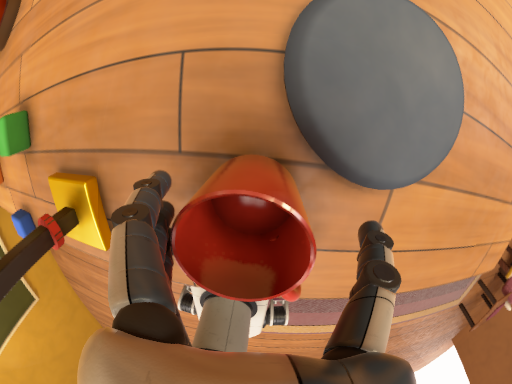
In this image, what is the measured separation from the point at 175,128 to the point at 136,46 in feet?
0.30

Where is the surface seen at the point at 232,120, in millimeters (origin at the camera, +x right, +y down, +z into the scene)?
(-19, -57, 154)

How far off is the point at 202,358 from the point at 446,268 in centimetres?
38.7

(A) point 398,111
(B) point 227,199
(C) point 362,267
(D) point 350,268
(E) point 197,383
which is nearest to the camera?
(E) point 197,383

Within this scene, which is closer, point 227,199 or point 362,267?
point 362,267

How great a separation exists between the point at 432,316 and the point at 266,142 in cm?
331.0

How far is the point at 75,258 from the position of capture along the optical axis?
153.3 centimetres

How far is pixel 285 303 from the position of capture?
76.6cm

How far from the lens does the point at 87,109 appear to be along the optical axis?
0.500 feet

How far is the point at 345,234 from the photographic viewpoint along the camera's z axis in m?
0.19

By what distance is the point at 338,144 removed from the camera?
136 millimetres

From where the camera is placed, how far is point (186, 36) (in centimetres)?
12.5

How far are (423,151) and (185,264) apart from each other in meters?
0.21

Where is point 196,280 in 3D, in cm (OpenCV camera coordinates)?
(-3.9, 5.8, 12.0)

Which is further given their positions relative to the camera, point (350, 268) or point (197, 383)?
point (350, 268)

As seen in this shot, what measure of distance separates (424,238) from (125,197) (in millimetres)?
363

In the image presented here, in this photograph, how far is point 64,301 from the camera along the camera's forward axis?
5.562ft

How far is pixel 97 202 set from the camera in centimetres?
18.8

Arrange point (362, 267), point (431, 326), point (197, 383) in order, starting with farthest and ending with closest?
1. point (431, 326)
2. point (362, 267)
3. point (197, 383)

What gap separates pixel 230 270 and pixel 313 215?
0.09m

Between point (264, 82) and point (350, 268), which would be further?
point (350, 268)

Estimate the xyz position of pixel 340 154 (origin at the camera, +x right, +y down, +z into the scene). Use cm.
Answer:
(6.3, -2.8, 13.9)

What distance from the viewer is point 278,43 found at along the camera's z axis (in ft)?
0.41
